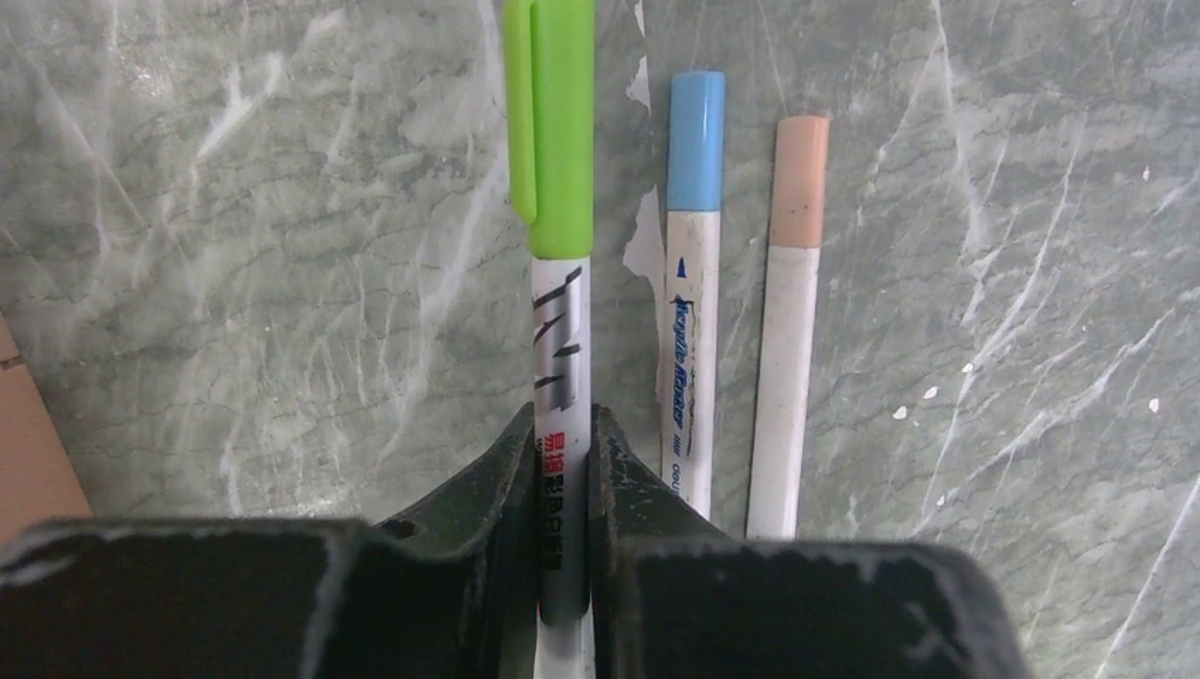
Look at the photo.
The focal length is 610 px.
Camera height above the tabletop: 14.6 centimeters
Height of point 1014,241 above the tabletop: 0.0 centimeters
